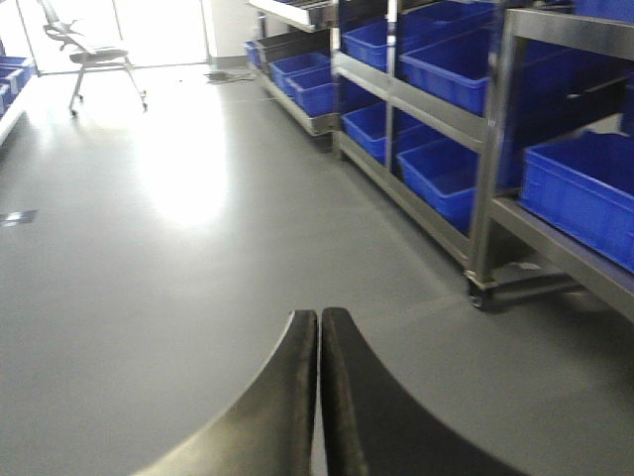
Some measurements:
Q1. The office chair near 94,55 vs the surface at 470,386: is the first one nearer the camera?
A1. No

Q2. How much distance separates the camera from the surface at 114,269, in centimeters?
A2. 186.6 cm

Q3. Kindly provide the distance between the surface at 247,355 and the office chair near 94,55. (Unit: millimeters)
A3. 3104 mm

